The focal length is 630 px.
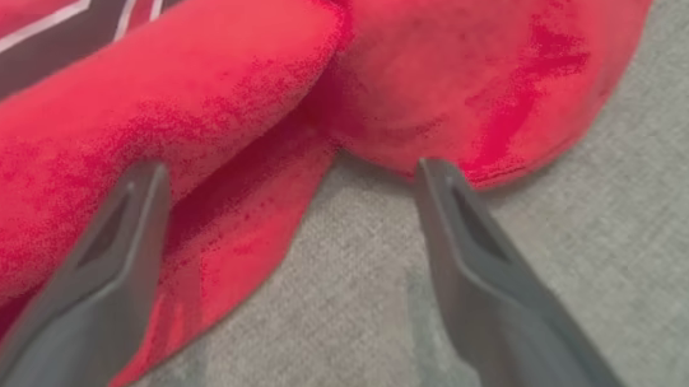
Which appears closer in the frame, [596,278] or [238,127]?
[238,127]

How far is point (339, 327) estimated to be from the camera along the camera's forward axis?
0.129 m

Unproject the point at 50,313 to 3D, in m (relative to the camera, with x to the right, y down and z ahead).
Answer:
(-0.034, 0.014, 0.074)

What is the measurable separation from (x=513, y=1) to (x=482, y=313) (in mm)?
74

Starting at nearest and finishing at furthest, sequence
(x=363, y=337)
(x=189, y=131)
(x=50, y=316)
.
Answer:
(x=50, y=316)
(x=189, y=131)
(x=363, y=337)

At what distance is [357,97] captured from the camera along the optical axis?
12.5 centimetres

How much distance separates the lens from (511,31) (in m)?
0.131

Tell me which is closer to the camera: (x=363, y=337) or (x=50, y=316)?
(x=50, y=316)

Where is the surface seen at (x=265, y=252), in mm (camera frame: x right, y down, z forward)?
(-17, 12, 133)

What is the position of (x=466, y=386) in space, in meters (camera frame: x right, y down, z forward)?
(0.022, 0.035, 0.126)

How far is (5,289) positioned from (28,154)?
0.82 inches

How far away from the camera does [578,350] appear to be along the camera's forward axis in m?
0.073

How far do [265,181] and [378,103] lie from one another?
3.1 centimetres

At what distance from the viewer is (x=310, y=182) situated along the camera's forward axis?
14.1 centimetres

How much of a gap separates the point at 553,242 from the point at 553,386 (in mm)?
76

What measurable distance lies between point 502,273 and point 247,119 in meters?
0.052

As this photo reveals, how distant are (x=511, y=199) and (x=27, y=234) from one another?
9.9cm

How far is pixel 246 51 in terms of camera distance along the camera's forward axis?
109mm

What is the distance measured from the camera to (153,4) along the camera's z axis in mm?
146

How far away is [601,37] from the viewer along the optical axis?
0.136 metres

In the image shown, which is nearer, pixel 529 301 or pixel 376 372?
pixel 529 301

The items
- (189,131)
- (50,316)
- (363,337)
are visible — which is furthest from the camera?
(363,337)

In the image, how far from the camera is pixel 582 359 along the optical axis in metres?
0.072
